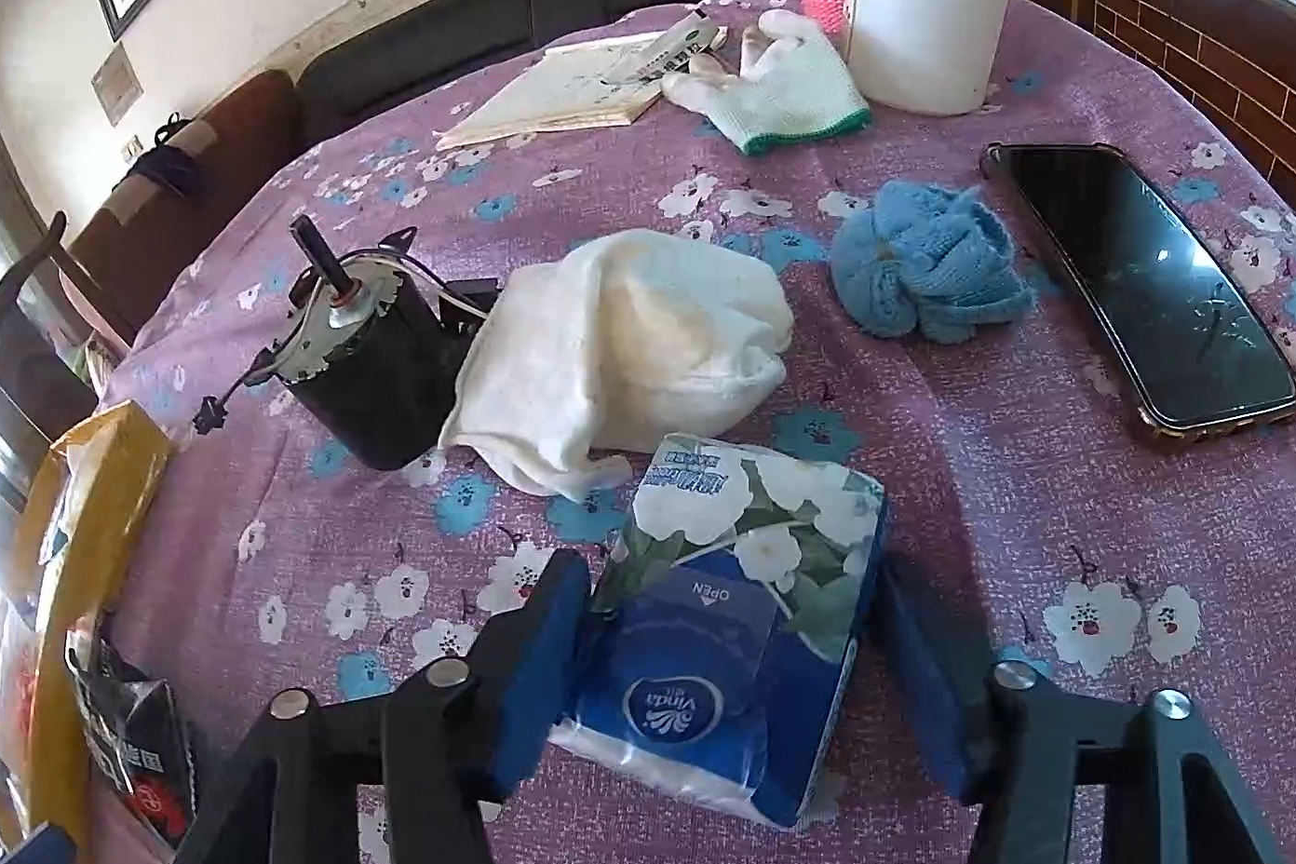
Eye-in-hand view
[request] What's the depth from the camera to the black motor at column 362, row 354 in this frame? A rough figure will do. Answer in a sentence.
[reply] The range from the camera to the black motor at column 362, row 354 is 14 cm.
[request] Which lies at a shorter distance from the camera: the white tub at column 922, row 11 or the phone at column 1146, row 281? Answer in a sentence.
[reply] Of the white tub at column 922, row 11 and the phone at column 1146, row 281, nearest the camera position is the phone.
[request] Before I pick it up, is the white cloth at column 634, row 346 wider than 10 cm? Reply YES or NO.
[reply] NO
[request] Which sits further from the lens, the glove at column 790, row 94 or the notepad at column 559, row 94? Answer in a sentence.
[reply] Checking the notepad at column 559, row 94 against the glove at column 790, row 94, the farther from the camera turns out to be the notepad.
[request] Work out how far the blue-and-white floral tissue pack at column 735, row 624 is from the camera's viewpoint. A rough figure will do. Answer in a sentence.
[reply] The blue-and-white floral tissue pack at column 735, row 624 appears at a camera distance of 10 cm.
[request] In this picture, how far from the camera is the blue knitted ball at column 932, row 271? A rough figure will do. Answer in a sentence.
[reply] The z-distance from the camera to the blue knitted ball at column 932, row 271 is 14 cm.
